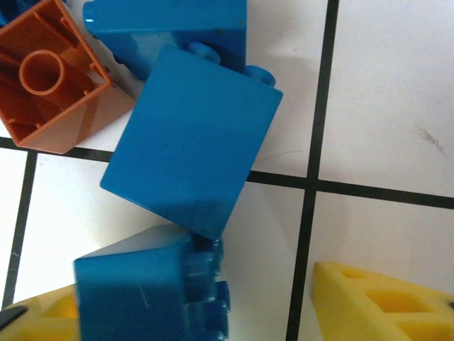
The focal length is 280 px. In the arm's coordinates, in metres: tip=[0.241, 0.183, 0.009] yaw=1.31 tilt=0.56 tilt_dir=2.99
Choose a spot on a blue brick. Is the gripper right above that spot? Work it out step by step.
Blue brick: pixel (135, 284)
Going straight down, the gripper lands at: (233, 276)
Offset right in the picture ≈ -0.014 m
Offset up in the picture ≈ 0.011 m (measured in the arm's xy plane; from this camera angle, the point appears below the landing spot)
Picture right, in the arm's axes = (cos(yaw), sin(yaw)) = (cos(1.31), sin(1.31)) = (0.258, 0.966)
Picture up, in the arm's axes = (-sin(yaw), cos(yaw)) = (-0.966, 0.258)
Move = offset right · picture right + offset up · picture up = -0.014 · (0.258, 0.966) + 0.011 · (-0.966, 0.258) = (-0.014, -0.011) m
New position = tip + move = (0.241, 0.183) + (-0.014, -0.011) = (0.227, 0.172) m
Distance to move = √((-0.014)² + (-0.011)²) = 0.018 m
Lined up (within 0.02 m)? 0.018 < 0.02, so yes
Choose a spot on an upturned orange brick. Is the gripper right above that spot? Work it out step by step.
Upturned orange brick: pixel (53, 78)
Going straight down, the gripper lands at: (233, 276)
Offset right in the picture ≈ -0.052 m
Offset up in the picture ≈ 0.064 m
Picture right, in the arm's axes = (cos(yaw), sin(yaw)) = (cos(1.31), sin(1.31)) = (0.258, 0.966)
Picture up, in the arm's axes = (-sin(yaw), cos(yaw)) = (-0.966, 0.258)
Move = offset right · picture right + offset up · picture up = -0.052 · (0.258, 0.966) + 0.064 · (-0.966, 0.258) = (-0.075, -0.034) m
New position = tip + move = (0.241, 0.183) + (-0.075, -0.034) = (0.166, 0.149) m
Distance to move = √((-0.075)² + (-0.034)²) = 0.082 m
Lined up (within 0.02 m)? 0.082 ≥ 0.02, so no
